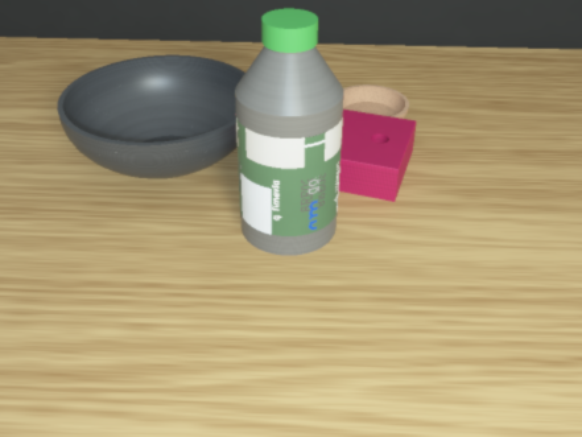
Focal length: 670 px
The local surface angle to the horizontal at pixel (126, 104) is 48 deg.
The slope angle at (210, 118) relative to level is 38 deg.
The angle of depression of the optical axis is 37 deg.
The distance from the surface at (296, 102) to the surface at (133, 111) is 21cm.
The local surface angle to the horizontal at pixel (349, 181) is 90 deg.
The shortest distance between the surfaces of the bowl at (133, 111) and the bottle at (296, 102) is 2cm.
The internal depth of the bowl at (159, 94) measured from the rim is 5cm.
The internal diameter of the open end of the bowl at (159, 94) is 13cm.
